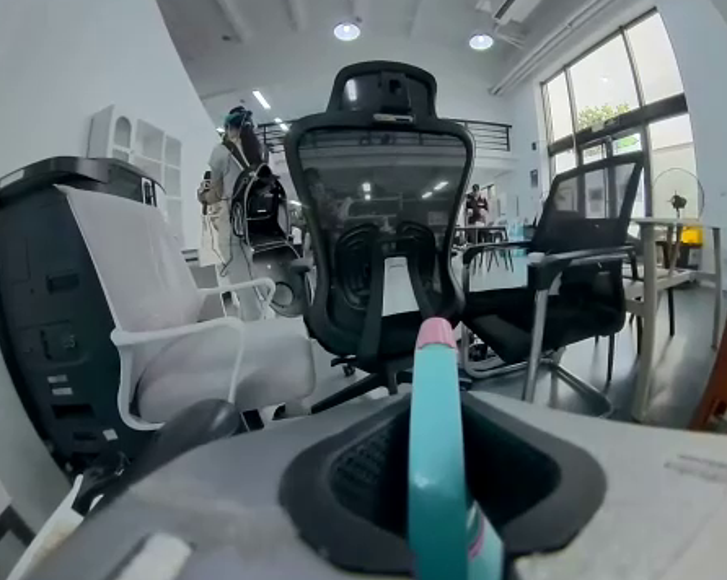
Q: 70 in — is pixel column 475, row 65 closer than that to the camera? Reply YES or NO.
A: NO
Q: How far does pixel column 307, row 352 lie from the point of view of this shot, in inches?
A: That's 25.8 in.
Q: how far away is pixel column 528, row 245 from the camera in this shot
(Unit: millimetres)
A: Around 900 mm.
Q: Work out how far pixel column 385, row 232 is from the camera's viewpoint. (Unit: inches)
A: Around 26.7 in.
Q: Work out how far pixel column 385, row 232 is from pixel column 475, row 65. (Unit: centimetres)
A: Roughly 632.2 cm in a straight line.
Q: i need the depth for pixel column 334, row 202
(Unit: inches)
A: 24.5 in.
